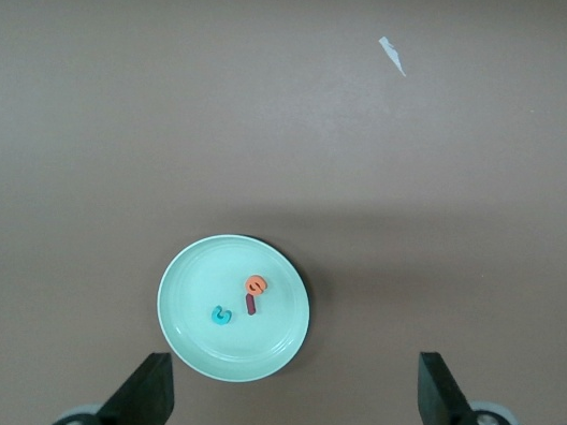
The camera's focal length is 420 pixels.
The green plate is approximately 19.5 centimeters in width.
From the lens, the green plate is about 55.5 centimeters away.
